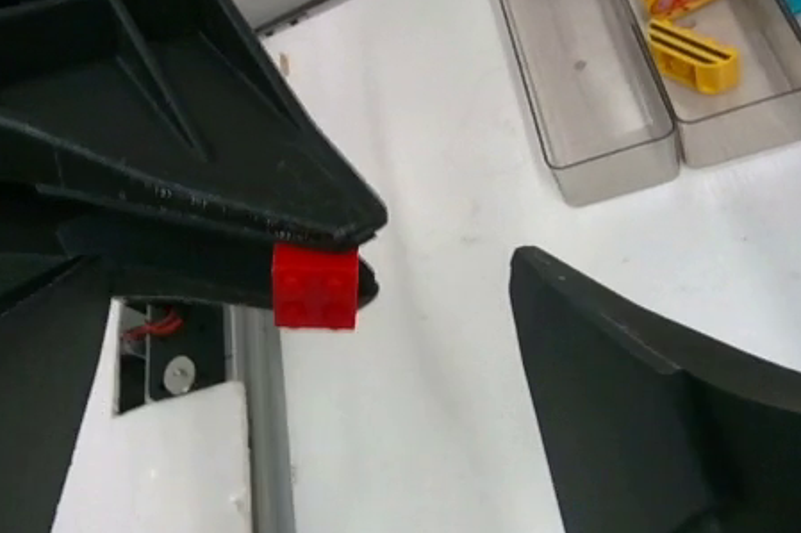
(1) Guess how far the small red plastic brick is from the lens. No need to be exact. Write numbers in words.
Solution: Five inches.
